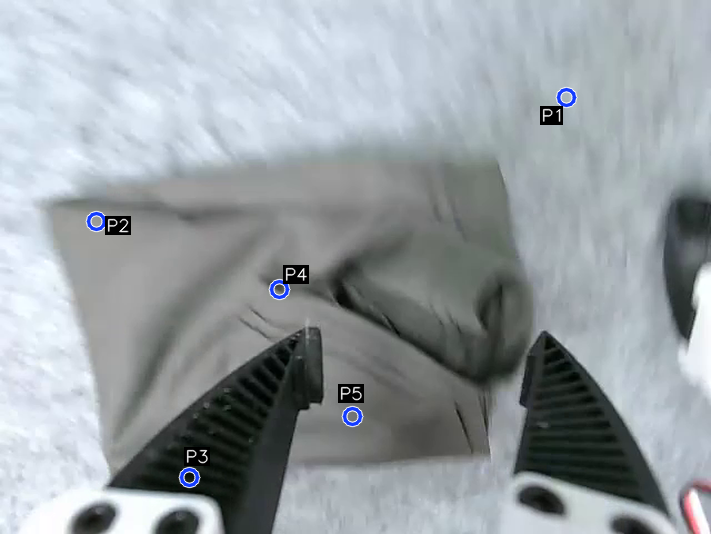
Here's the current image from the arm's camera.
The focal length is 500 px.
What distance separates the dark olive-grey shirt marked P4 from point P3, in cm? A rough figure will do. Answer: 15 cm
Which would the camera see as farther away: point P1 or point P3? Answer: point P1
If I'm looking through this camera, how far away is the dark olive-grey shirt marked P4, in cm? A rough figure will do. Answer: 23 cm
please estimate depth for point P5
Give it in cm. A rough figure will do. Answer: 24 cm
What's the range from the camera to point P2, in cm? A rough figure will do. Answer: 21 cm
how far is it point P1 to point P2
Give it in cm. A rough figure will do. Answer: 20 cm
